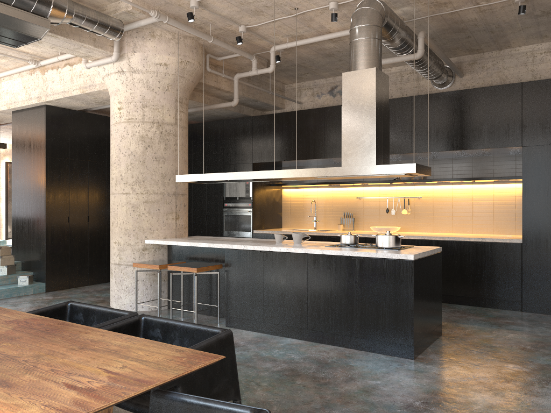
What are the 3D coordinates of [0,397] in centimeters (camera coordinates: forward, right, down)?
(157, -90, 63)

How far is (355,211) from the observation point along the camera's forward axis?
8.64 m

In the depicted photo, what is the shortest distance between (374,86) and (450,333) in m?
2.78

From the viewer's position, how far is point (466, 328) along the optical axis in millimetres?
5395

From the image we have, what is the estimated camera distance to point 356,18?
4.96m

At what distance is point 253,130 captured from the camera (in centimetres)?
863

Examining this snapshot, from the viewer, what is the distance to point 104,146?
8.58 m

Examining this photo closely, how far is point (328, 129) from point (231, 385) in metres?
5.86

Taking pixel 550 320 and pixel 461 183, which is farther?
pixel 461 183

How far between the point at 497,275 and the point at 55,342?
583 cm

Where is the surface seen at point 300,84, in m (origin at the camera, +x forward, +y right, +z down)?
(9.28, 0.49, -2.37)

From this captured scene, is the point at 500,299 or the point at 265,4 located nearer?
the point at 265,4

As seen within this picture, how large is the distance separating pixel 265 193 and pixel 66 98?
3722 millimetres

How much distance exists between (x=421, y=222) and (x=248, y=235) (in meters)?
3.03

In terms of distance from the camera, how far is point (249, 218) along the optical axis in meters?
8.69

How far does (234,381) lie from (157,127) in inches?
178

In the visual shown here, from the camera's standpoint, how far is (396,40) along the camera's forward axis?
5.62 m

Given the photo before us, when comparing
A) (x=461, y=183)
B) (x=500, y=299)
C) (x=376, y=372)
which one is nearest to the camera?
(x=376, y=372)

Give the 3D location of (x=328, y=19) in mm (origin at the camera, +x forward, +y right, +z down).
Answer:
(6150, 683, -2410)

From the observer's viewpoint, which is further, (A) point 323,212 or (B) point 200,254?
(A) point 323,212

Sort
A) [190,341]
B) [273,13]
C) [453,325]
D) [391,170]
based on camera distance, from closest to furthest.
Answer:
[190,341] → [391,170] → [453,325] → [273,13]

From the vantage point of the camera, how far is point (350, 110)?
4.93 m

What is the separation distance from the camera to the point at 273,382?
3.76m
